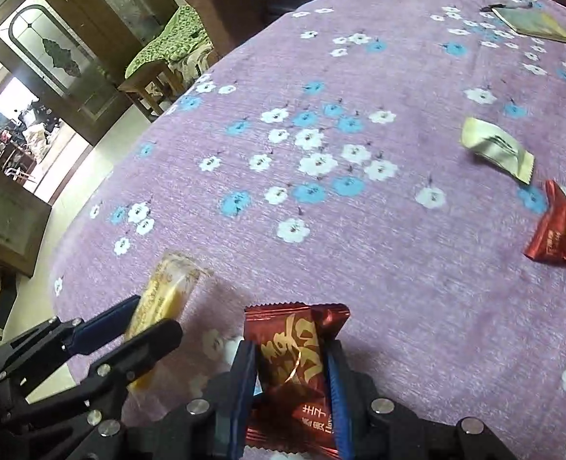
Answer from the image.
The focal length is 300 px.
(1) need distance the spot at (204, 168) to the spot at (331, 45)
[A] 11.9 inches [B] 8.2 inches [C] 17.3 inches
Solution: B
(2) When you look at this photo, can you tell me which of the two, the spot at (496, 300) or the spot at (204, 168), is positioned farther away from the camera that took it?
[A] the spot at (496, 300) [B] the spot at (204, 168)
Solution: B
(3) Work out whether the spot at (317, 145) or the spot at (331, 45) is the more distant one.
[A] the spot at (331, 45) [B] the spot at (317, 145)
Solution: A
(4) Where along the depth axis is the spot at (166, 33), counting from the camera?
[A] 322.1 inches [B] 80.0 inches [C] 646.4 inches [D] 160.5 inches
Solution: B
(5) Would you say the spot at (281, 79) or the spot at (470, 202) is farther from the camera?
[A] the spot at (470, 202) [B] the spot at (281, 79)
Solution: B
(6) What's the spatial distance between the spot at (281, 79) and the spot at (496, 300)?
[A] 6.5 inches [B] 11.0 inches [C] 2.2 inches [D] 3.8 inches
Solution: B
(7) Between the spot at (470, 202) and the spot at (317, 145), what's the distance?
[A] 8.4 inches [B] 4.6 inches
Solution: B
